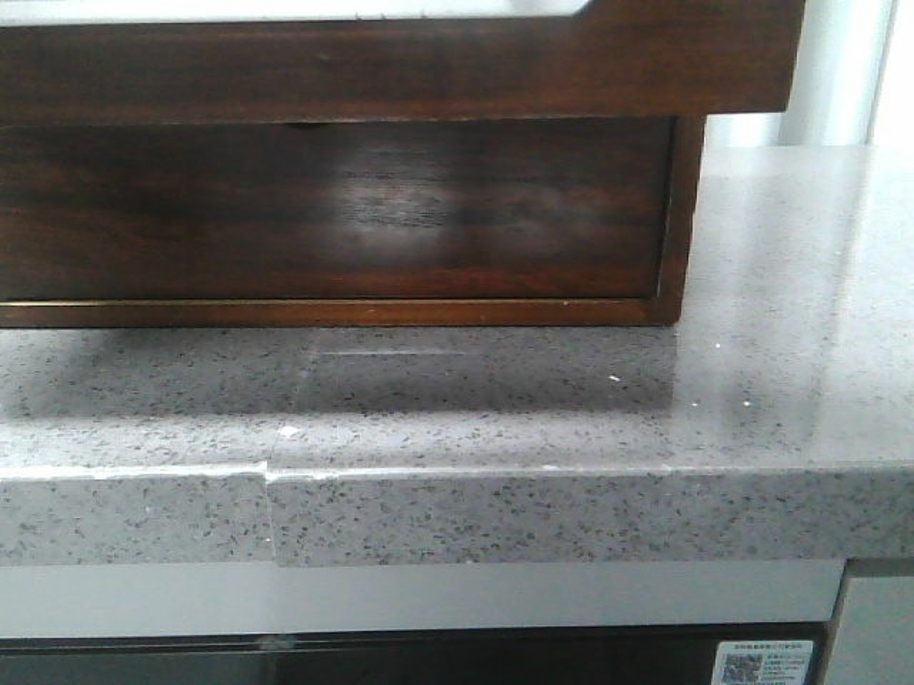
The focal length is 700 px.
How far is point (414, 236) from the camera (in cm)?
32.9
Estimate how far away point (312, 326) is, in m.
0.345
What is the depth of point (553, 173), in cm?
31.9
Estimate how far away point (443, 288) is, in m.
0.341
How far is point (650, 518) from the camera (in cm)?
24.4
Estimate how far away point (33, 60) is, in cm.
19.9
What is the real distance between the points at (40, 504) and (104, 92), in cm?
14.0
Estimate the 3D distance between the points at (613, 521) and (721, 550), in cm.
4.1
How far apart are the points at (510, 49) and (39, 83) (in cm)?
13.6
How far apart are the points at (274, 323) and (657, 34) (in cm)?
21.8
